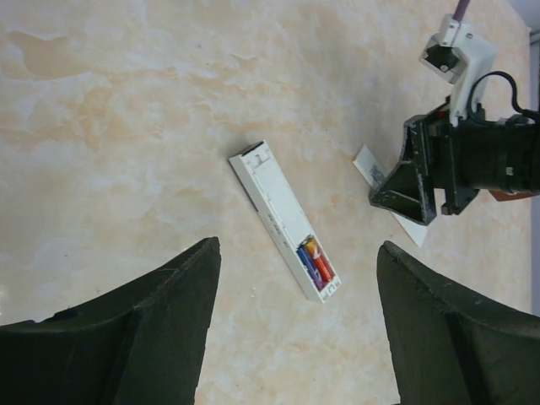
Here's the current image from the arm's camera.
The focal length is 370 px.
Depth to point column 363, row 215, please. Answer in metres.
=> Roughly 0.391 m.
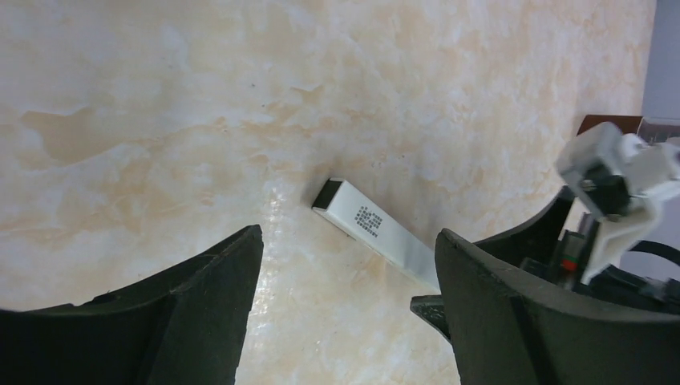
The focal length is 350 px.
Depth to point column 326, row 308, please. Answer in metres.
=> Roughly 0.282 m.
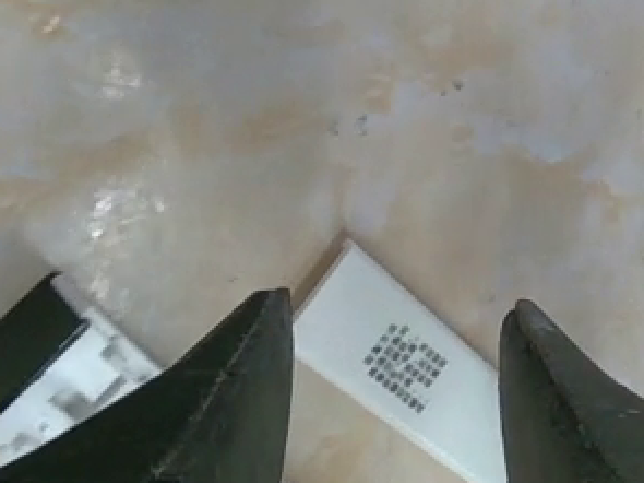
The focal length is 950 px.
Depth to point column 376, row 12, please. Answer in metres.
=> Roughly 0.207 m.
